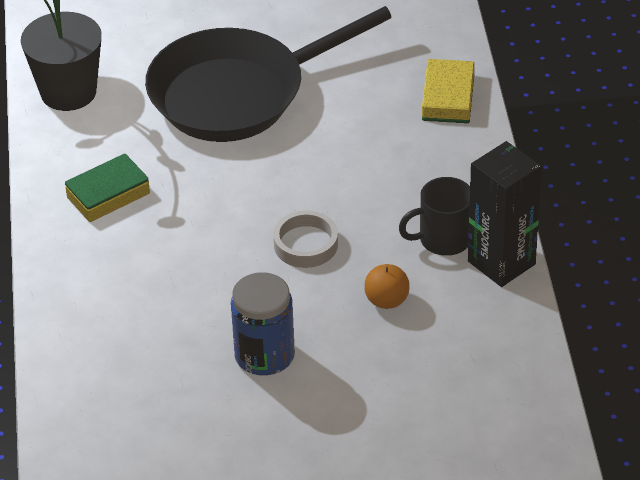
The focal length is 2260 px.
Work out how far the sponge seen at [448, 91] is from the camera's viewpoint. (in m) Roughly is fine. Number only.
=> 3.5
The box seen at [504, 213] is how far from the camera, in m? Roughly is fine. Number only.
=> 3.1
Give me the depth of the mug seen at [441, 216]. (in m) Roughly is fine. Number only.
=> 3.2
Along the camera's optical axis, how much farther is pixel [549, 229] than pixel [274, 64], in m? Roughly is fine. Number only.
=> 0.6
